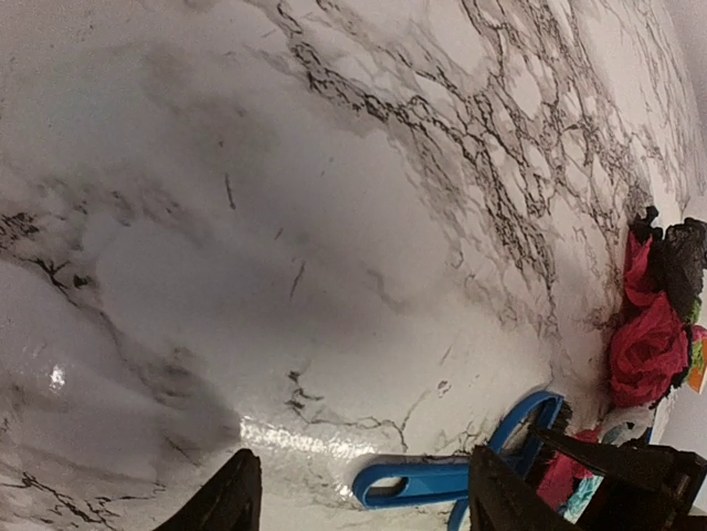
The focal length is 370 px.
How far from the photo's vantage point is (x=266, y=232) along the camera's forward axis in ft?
0.315

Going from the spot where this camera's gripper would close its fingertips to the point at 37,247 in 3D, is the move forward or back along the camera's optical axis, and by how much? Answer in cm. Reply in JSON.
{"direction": "back", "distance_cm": 2.7}

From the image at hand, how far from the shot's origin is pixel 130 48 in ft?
0.224

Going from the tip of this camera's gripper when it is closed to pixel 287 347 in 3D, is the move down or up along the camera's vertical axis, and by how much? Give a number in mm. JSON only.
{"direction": "up", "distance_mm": 31}

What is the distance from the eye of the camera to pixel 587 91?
0.167 metres

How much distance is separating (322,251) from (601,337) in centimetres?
21.9

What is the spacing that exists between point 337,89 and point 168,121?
0.156 feet

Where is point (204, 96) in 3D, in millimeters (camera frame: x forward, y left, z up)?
(81, 39, 44)

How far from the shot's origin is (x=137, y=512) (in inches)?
3.42

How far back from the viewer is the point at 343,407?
0.118 metres

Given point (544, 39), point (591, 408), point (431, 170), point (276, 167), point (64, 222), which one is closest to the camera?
point (64, 222)

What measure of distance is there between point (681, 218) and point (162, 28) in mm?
483

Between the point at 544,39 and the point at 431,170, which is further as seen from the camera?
the point at 544,39

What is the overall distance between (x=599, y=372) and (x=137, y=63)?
30.8 cm

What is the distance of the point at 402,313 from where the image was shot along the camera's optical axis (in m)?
0.124

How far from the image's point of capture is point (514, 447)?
0.605ft

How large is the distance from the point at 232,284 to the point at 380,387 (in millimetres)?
63

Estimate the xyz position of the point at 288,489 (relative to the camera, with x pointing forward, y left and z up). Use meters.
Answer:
(0.114, 0.025, -0.075)

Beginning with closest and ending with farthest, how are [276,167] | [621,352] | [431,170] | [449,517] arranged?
[276,167] → [431,170] → [449,517] → [621,352]

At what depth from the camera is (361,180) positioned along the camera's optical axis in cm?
10.7

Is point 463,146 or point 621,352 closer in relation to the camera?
point 463,146

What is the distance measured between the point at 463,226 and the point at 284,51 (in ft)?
0.276

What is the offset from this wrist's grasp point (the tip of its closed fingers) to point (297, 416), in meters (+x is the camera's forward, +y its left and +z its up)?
(0.017, 0.021, 0.008)

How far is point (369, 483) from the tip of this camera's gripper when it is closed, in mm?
43

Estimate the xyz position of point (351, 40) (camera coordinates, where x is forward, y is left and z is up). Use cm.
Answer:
(9.7, 0.3, 6.9)

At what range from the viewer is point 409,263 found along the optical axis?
0.121 metres

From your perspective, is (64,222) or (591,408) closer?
(64,222)
